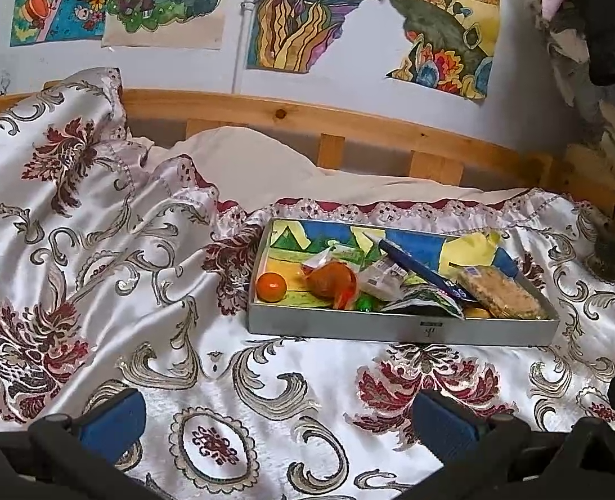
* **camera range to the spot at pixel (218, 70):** 77.4 centimeters
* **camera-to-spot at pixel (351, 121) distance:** 77.7 centimeters
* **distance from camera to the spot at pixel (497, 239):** 60.6 centimeters
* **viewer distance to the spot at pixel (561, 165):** 80.8 centimeters
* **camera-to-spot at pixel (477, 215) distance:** 71.2 centimeters
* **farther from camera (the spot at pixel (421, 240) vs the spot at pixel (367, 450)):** the spot at pixel (421, 240)
